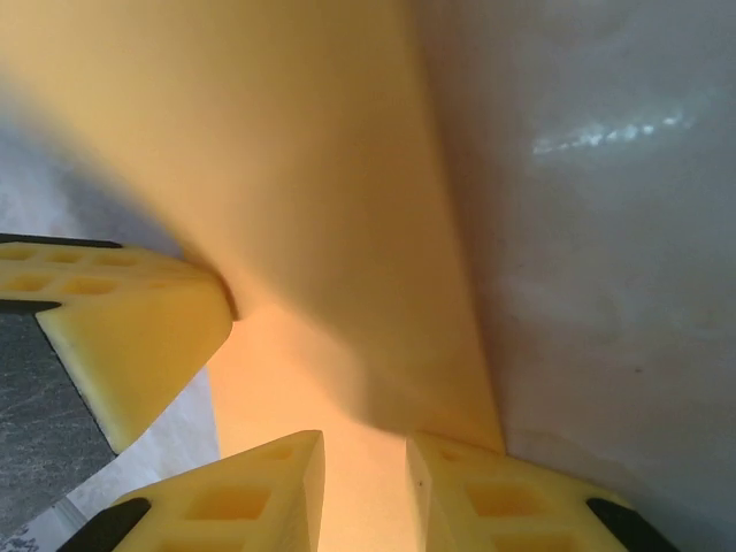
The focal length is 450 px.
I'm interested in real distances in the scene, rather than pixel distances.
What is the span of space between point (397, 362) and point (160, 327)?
0.050 metres

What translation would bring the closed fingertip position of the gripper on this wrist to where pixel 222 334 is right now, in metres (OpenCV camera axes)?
(-0.036, -0.022, 0.017)

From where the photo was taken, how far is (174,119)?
0.102 metres

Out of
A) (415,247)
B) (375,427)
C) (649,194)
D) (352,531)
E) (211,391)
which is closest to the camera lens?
(649,194)

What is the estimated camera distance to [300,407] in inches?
4.33

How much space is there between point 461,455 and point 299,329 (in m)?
0.042

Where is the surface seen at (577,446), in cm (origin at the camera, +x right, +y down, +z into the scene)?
(3.0, 2.4, 6.5)

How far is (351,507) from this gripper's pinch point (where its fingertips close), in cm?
2.7

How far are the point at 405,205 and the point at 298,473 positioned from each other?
45mm

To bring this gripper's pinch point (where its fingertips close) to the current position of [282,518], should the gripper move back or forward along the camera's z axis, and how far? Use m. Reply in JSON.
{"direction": "back", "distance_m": 0.034}

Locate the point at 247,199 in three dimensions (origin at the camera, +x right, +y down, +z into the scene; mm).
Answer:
(-25, -17, 94)

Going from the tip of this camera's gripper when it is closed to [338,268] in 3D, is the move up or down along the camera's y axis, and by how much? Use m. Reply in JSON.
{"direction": "up", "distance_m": 0.038}

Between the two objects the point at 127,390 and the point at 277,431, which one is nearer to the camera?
the point at 127,390

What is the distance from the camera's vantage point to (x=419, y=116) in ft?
0.206

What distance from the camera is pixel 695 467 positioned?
0.055 metres

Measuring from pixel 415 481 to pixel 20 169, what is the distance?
0.206 metres

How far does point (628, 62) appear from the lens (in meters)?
0.046

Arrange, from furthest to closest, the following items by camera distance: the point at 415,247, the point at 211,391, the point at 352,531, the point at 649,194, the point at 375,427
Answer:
the point at 211,391 > the point at 352,531 > the point at 375,427 > the point at 415,247 > the point at 649,194

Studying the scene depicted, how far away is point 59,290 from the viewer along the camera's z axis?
3.54 inches

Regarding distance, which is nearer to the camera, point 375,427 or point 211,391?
point 375,427

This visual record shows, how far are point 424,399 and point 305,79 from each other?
5.8cm

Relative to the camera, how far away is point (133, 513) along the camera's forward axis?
60 mm

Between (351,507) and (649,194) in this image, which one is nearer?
(649,194)

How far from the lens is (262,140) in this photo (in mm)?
85

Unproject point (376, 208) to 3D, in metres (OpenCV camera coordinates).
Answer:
(0.001, -0.012, 0.073)

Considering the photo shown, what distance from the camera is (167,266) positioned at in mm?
115
